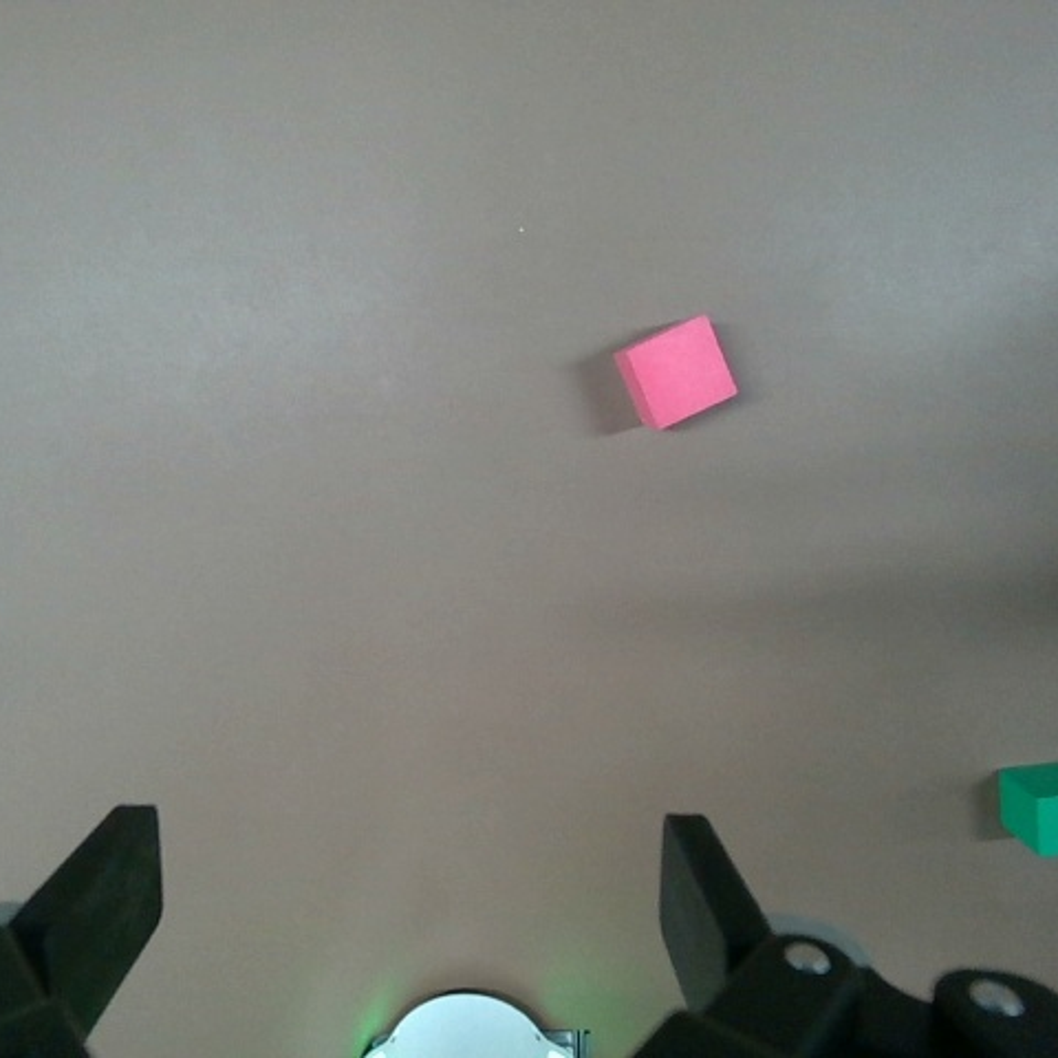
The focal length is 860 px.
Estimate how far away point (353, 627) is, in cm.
68.5
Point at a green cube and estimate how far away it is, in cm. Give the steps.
Position in the image: (1054, 810)
Edges: (1049, 763), (1057, 855)
Span in the image = sqrt((1057 - 1049)^2 + (855 - 763)^2) = 92 px
Physical span: about 7.1 cm
Depth = focal length * physical span / span in the image = 860 * 7.1 / 92 = 66.4 cm
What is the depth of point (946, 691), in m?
0.679
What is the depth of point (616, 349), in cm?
63.8
